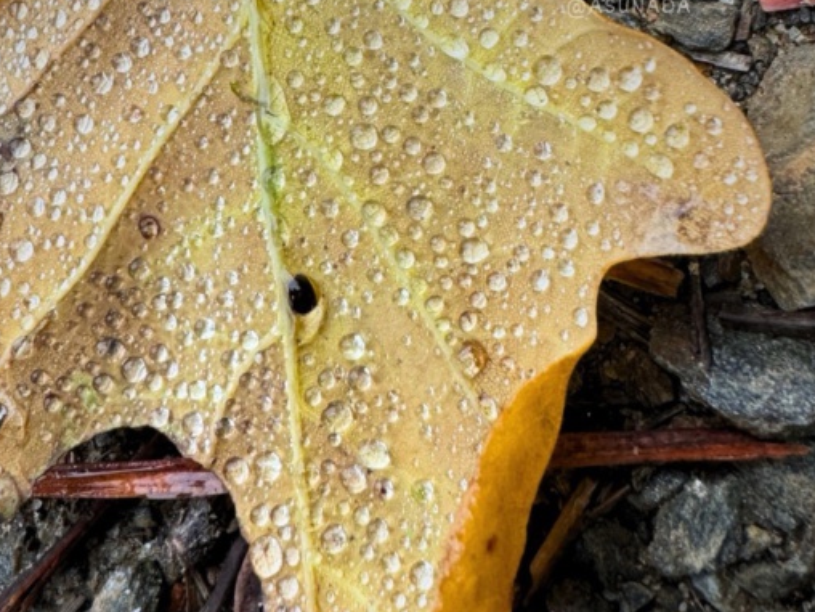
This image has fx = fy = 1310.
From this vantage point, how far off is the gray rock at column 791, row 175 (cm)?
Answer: 12.1 cm
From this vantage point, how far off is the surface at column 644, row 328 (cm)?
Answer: 12.4 cm
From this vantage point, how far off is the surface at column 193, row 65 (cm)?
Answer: 11.8 cm
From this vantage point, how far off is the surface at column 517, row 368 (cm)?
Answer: 10.8 cm
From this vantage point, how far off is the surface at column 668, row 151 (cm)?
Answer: 11.0 cm
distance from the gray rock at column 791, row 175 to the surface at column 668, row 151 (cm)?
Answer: 1.8 cm
